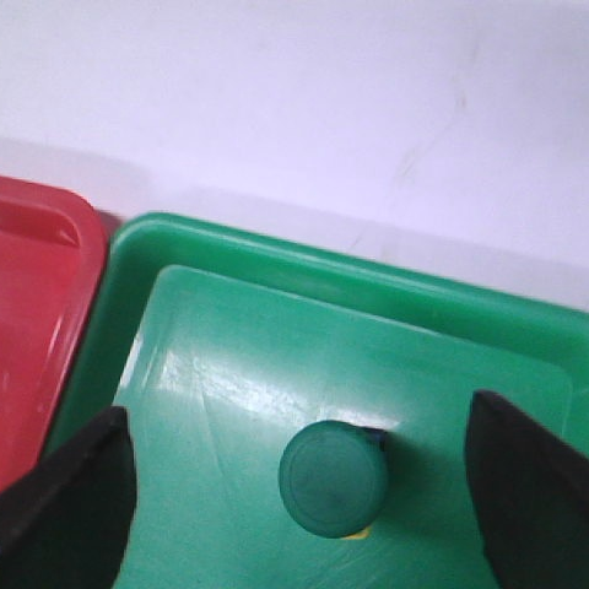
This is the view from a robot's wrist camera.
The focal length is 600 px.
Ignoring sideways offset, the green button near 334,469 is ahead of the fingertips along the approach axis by 3 inches.
